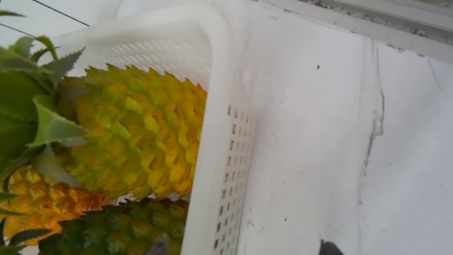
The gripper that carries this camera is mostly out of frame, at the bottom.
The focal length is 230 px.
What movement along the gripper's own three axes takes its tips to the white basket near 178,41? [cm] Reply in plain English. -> 4.6 centimetres left, 6.4 centimetres up and 10.1 centimetres forward in the gripper frame.
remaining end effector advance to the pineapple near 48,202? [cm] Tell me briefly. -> I'd say 4.9 centimetres.
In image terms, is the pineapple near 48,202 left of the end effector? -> Yes.
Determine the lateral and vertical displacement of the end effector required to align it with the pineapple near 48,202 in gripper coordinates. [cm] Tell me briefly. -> Go 12.9 centimetres left and 2.3 centimetres down.
